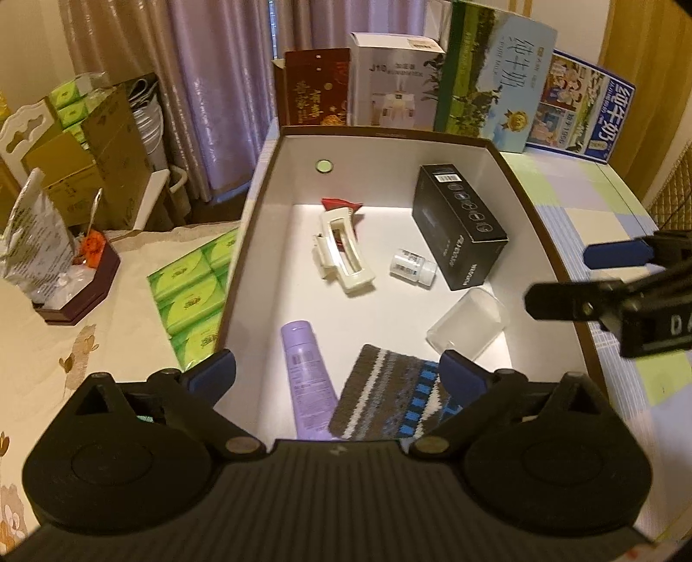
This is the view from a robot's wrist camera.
Which is at less depth: point (367, 386) or point (108, 208)? point (367, 386)
Assess if point (387, 348) is at a larger distance from the camera than point (532, 330). Write 1 for yes and 0 for no. 1
Of the two, point (584, 238) and point (543, 126), which one is farther back? point (543, 126)
Along the viewing direction, how far away is point (484, 183)? Use cm. Roughly is fine. 35
Please estimate how far point (367, 386) lies from point (108, 208). Use cm. Roughly is fine. 92
